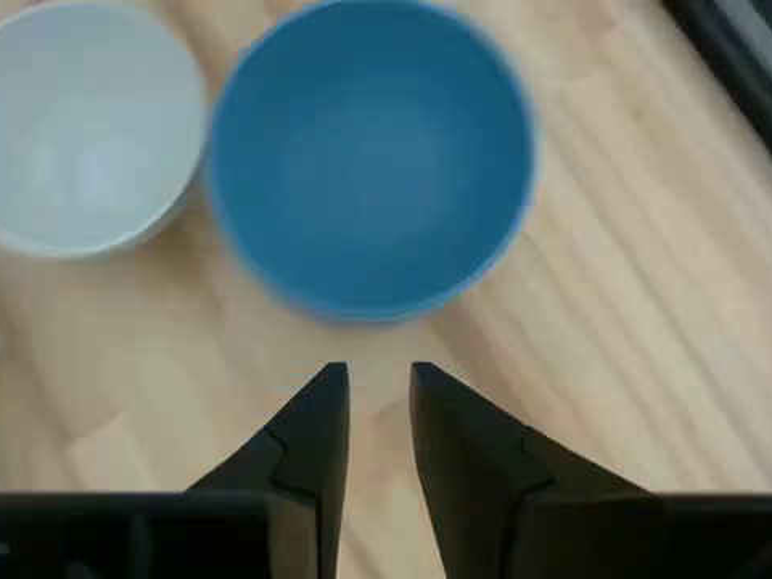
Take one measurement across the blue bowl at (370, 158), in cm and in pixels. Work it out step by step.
True size ≈ 15.2 cm
Edge pixels: (206, 160), (534, 160)
Size in the image = 534 − 206 = 328 px
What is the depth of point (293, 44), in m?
0.252
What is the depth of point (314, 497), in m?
0.061
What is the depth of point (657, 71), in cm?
37.8
